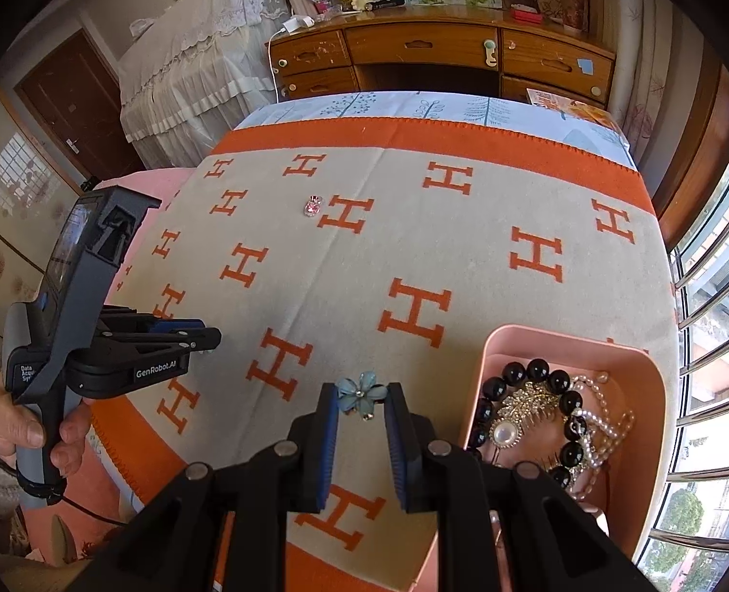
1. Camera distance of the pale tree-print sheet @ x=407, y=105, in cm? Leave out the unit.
36.1
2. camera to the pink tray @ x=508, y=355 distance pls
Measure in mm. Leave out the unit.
171
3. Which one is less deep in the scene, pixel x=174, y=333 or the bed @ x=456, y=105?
pixel x=174, y=333
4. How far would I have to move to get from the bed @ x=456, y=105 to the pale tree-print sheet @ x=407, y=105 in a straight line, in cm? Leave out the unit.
7.1
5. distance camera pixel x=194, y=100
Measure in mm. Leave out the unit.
1021
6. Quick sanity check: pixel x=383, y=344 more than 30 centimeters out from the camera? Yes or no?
no
